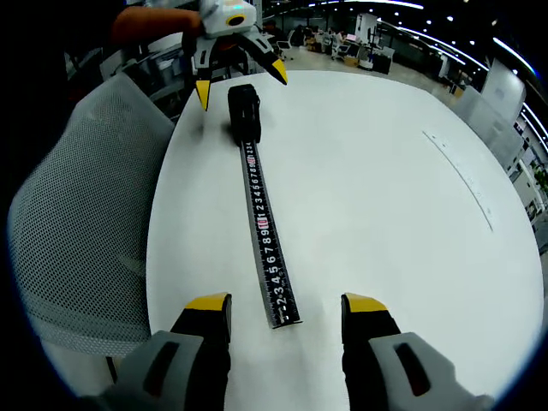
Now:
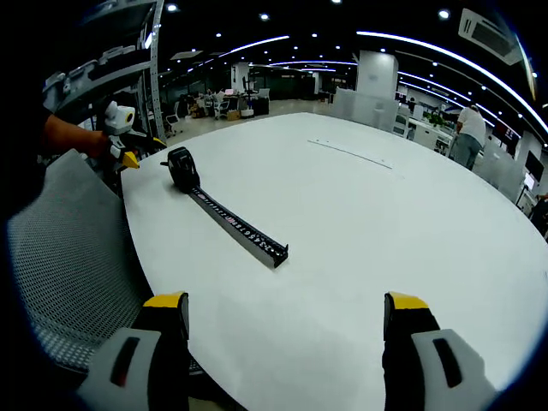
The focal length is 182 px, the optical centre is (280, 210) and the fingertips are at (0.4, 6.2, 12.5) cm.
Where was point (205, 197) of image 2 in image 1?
[254, 163]
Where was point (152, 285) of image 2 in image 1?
[149, 259]
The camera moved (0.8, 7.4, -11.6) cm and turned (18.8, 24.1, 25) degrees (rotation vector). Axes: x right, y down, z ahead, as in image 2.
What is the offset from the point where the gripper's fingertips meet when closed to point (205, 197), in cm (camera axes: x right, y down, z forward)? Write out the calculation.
Same point in image 1: (254, 163)
Lens distortion: small
Without the rotation = (254, 163) rotated by (-18.8, -24.1, -25) degrees = (161, 256)
Disparity in y = 256 - 197 = 59 px
Pixels from centre = 256 - 210 = 46 px
Depth = (focal length × move down - pixels from centre × move ahead) / disparity = (182 × 7.4 - 46 × (-11.6)) / 59 = (1346.8 - (-533.6)) / 59 = 1880.4 / 59 = 31.9 cm
Right of the camera ≈ -14.1 cm
Down from the camera ≈ -2.5 cm
Offset = (right, down, depth) - fingertips = (-14.1, -2.5, 31.9) - (0.4, 6.2, 12.5) = (-14.5, -8.7, 19.4) cm
If I closed now, would that point be between the fingertips? no
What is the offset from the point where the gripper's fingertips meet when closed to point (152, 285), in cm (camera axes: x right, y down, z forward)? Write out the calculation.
Same point in image 1: (149, 259)
Lens distortion: too large to triangulate
Depth ≈ 18.0 cm
Right of the camera ≈ -16.7 cm
Down from the camera ≈ 9.8 cm
Offset = (right, down, depth) - fingertips = (-16.7, 9.8, 18.0) - (0.4, 6.2, 12.5) = (-17.1, 3.6, 5.5) cm
If I closed now, would that point be between the fingertips? no
